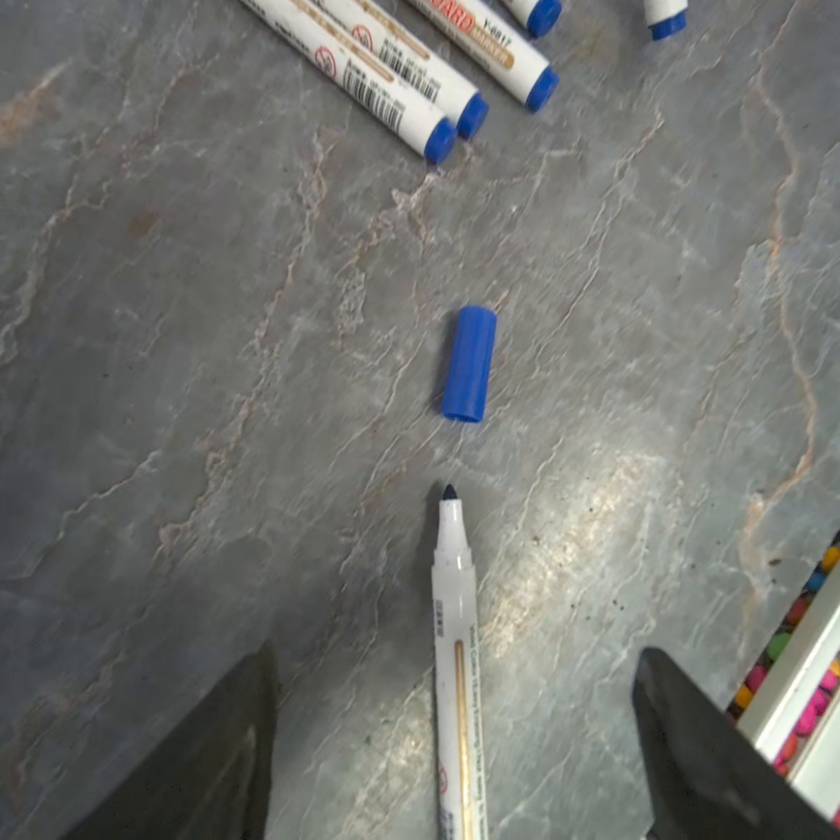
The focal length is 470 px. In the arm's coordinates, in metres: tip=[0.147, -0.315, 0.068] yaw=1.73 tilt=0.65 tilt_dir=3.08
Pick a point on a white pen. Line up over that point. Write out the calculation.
White pen: at (461, 785)
Spot straight below the gripper: (411, 618)
Offset right in the image: about 0.013 m
Offset up in the image: about -0.041 m
Image right, in the arm's axes = (cos(yaw), sin(yaw)) = (cos(1.73), sin(1.73)) = (-0.159, 0.987)
Image up, in the arm's axes = (-sin(yaw), cos(yaw)) = (-0.987, -0.159)
Move = offset right * image right + offset up * image up = 0.013 * (-0.159, 0.987) + (-0.041) * (-0.987, -0.159) = (0.038, 0.019) m
Target = tip + move = (0.147, -0.315) + (0.038, 0.019) = (0.185, -0.296) m
Length of the move = sqrt(0.038^2 + 0.019^2) = 0.042 m
Lined up before moving (within 0.02 m)? 0.042 >= 0.02, so no
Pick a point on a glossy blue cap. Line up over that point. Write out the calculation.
Glossy blue cap: at (475, 112)
Spot straight below the gripper: (411, 618)
Offset right in the image: about 0.019 m
Offset up in the image: about 0.155 m
Image right, in the arm's axes = (cos(yaw), sin(yaw)) = (cos(1.73), sin(1.73)) = (-0.159, 0.987)
Image up, in the arm's axes = (-sin(yaw), cos(yaw)) = (-0.987, -0.159)
Move = offset right * image right + offset up * image up = 0.019 * (-0.159, 0.987) + 0.155 * (-0.987, -0.159) = (-0.156, -0.006) m
Target = tip + move = (0.147, -0.315) + (-0.156, -0.006) = (-0.009, -0.321) m
Length of the move = sqrt((-0.156)^2 + (-0.006)^2) = 0.156 m
Lined up before moving (within 0.02 m)? 0.156 >= 0.02, so no
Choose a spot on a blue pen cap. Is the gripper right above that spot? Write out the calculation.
Blue pen cap: at (475, 334)
Spot straight below the gripper: (411, 618)
Offset right in the image: about 0.018 m
Offset up in the image: about 0.083 m
Image right, in the arm's axes = (cos(yaw), sin(yaw)) = (cos(1.73), sin(1.73)) = (-0.159, 0.987)
Image up, in the arm's axes = (-sin(yaw), cos(yaw)) = (-0.987, -0.159)
Move = offset right * image right + offset up * image up = 0.018 * (-0.159, 0.987) + 0.083 * (-0.987, -0.159) = (-0.085, 0.005) m
Target = tip + move = (0.147, -0.315) + (-0.085, 0.005) = (0.062, -0.310) m
Length of the move = sqrt((-0.085)^2 + 0.005^2) = 0.085 m
Lined up (within 0.02 m)? 0.085 >= 0.02, so no
